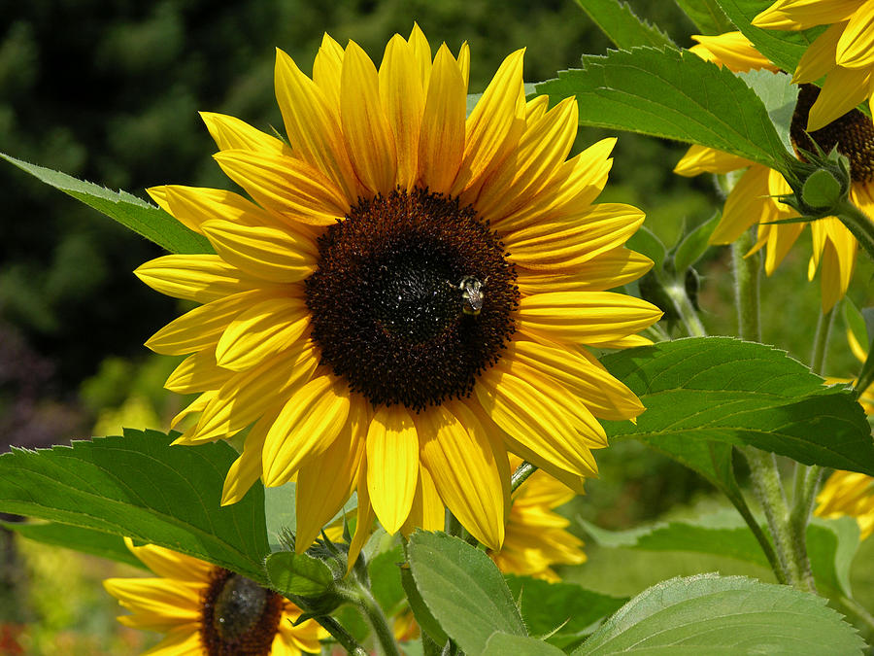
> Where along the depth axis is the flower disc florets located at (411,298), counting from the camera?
Maybe 20 in.
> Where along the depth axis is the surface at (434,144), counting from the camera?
Maybe 18 in.
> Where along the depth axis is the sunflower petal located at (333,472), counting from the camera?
Maybe 18 in.
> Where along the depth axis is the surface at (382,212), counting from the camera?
Maybe 19 in.
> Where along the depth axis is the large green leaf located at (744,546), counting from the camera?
Maybe 25 in.
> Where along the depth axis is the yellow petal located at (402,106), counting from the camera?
Maybe 18 in.
